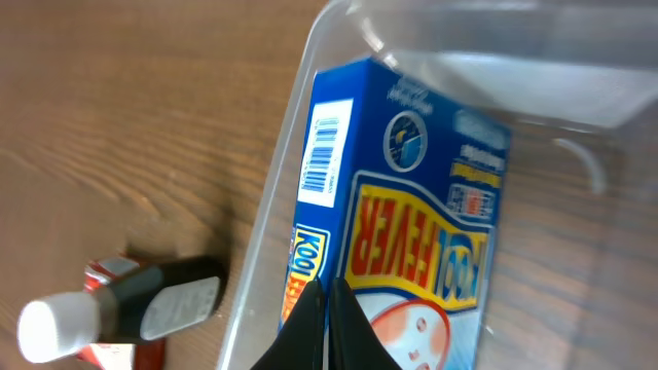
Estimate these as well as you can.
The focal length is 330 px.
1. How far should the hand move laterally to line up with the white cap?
left: 5.0 in
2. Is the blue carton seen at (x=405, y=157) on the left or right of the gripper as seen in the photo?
right
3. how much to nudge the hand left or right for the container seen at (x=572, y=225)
right: 4.7 in
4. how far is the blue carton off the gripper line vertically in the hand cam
up: 1.3 in
